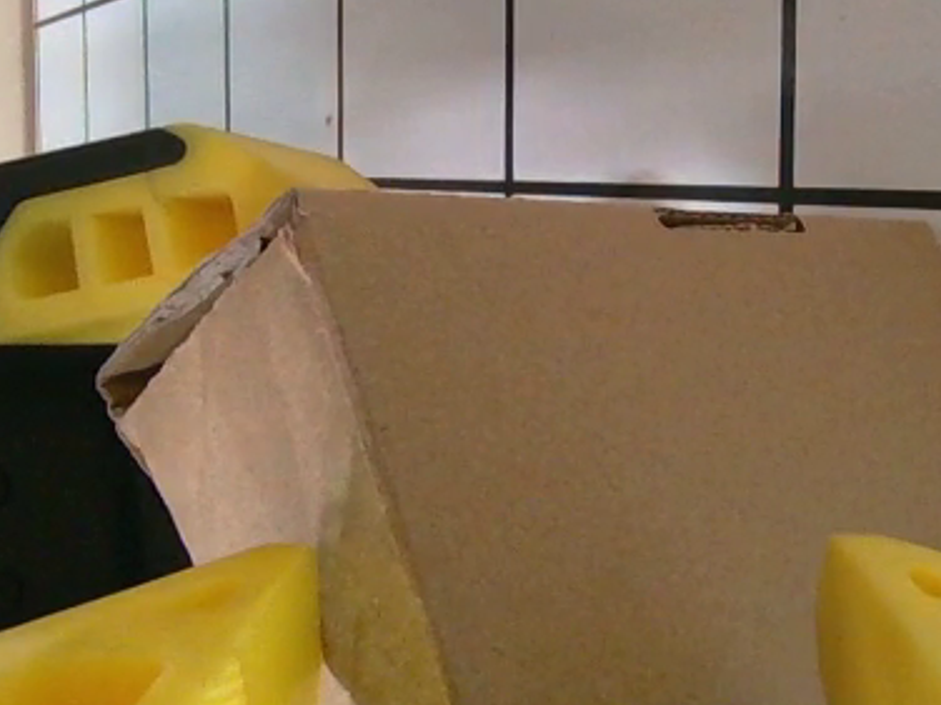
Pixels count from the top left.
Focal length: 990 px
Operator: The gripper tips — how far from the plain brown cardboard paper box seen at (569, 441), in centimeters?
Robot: 1.4
